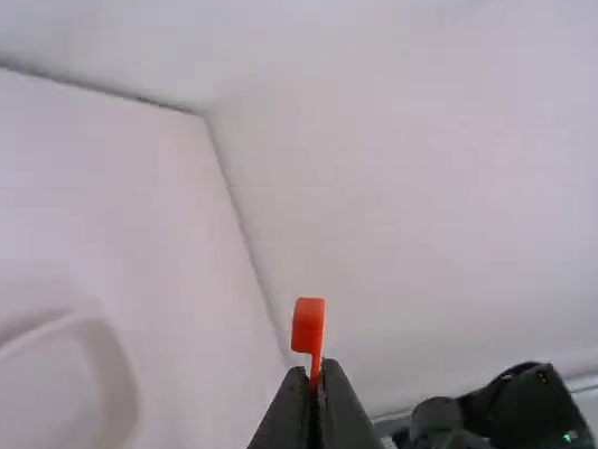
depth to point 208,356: 27.6 in.
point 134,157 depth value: 26.1 in.
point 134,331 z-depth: 21.4 in.
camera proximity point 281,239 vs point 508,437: Point 508,437.
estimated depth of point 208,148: 38.1 in.
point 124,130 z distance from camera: 26.0 in.
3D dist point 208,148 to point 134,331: 20.5 in.
